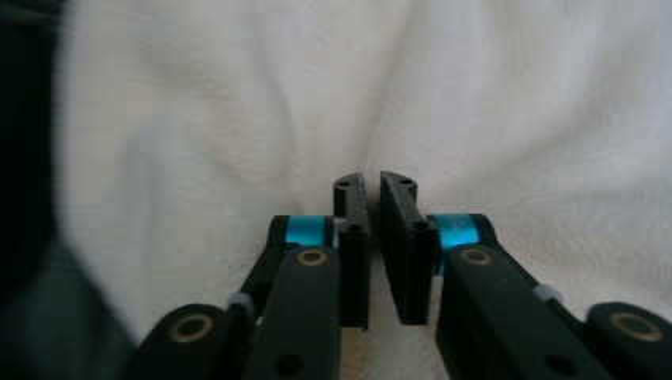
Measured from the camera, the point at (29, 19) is 29.3 cm away.
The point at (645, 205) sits 12.0 cm from the camera.
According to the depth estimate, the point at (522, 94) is 14.4 cm from the camera.
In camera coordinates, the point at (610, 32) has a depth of 14.9 cm.
